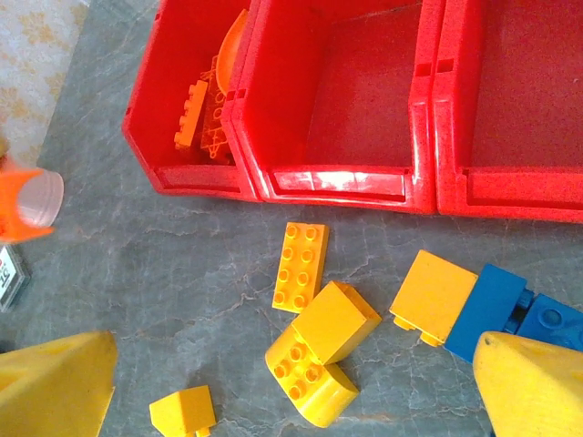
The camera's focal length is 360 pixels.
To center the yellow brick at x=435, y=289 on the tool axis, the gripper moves 7 centimetres right and 4 centimetres down.
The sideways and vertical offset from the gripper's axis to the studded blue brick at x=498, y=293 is 10 centimetres right and 4 centimetres down.
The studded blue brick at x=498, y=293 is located 12 centimetres from the end effector's fingertips.
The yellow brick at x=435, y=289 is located 12 centimetres from the end effector's fingertips.
